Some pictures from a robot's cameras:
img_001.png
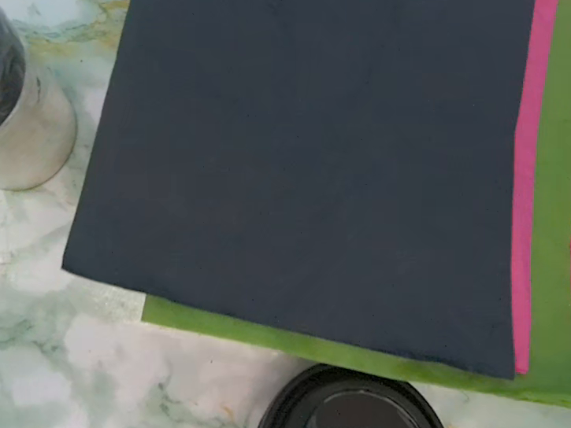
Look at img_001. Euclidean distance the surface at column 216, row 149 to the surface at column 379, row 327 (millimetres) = 101
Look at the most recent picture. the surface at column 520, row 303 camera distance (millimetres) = 260
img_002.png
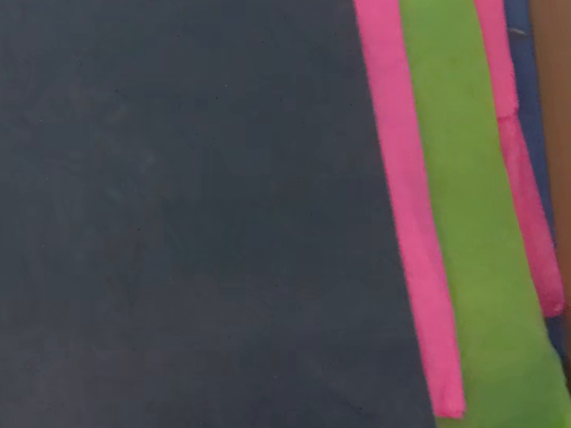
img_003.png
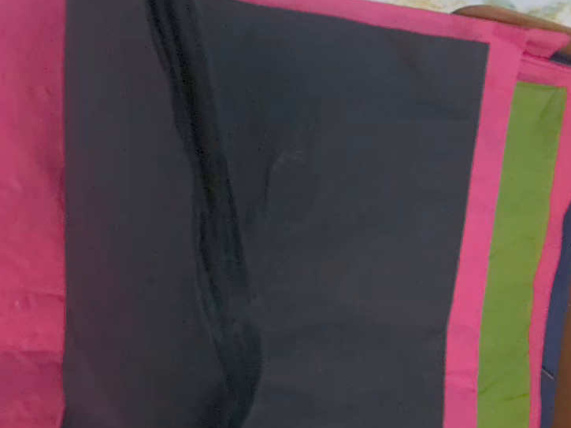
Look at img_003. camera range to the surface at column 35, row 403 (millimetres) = 130
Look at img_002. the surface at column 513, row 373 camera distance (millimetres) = 143
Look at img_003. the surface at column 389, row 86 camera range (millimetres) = 165
